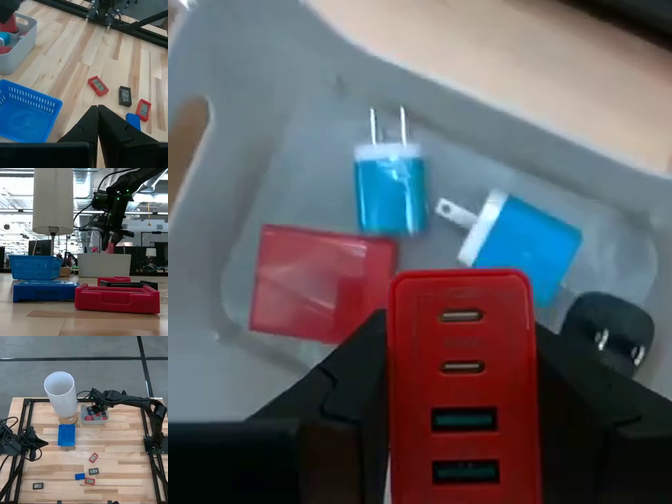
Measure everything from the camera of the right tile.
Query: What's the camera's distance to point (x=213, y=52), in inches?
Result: Measured from the camera, point (x=213, y=52) is 5.7 inches away.
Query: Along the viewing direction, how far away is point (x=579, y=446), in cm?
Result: The range from the camera to point (x=579, y=446) is 6.7 centimeters.
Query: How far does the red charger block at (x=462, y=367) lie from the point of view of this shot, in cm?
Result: From the viewpoint of this photo, the red charger block at (x=462, y=367) is 8.2 centimeters away.
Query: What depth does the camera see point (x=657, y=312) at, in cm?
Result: From the lens, point (x=657, y=312) is about 17.7 centimeters away.
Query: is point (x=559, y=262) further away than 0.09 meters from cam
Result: yep
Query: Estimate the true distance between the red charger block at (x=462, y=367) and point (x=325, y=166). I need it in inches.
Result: The actual distance between the red charger block at (x=462, y=367) and point (x=325, y=166) is close to 5.9 inches.
